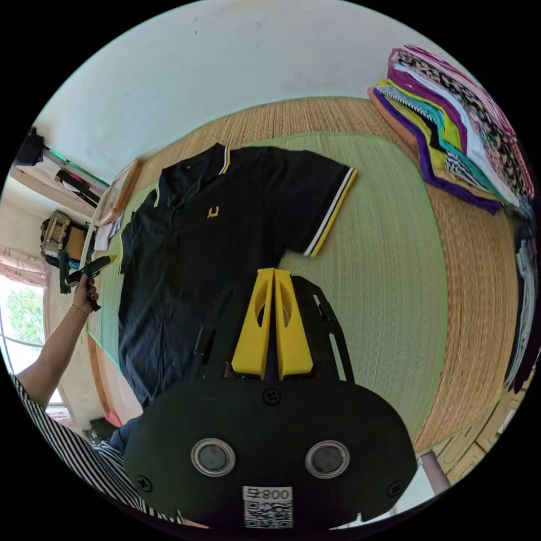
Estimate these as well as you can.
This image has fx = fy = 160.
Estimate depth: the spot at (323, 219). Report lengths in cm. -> 23.9 centimeters
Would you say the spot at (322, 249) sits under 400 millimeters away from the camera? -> Yes
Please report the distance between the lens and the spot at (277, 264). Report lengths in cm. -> 25.9 centimeters
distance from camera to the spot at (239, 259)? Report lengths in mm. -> 278 millimeters
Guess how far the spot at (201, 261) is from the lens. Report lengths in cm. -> 30.4 centimeters
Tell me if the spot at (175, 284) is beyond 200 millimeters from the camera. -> Yes
